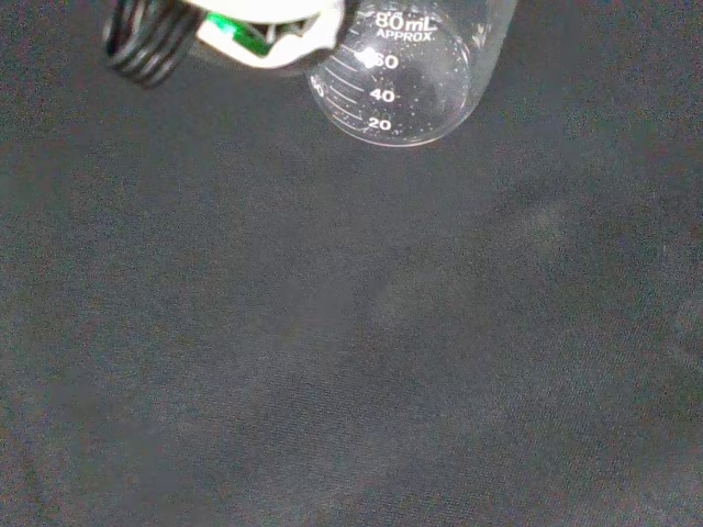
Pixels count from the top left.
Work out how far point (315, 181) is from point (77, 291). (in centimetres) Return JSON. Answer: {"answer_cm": 9.3}
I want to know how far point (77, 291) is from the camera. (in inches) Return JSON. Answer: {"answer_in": 9.3}
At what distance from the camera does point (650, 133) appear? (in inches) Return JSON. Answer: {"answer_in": 10.0}
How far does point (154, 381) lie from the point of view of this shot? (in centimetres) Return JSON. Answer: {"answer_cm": 22.4}
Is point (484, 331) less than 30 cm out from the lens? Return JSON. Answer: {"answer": true}
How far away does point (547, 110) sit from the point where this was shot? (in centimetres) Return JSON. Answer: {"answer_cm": 25.9}
